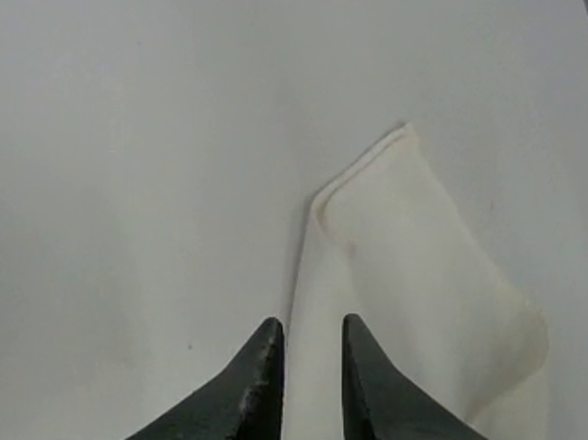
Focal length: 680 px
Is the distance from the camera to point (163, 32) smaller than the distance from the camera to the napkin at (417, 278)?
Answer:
yes
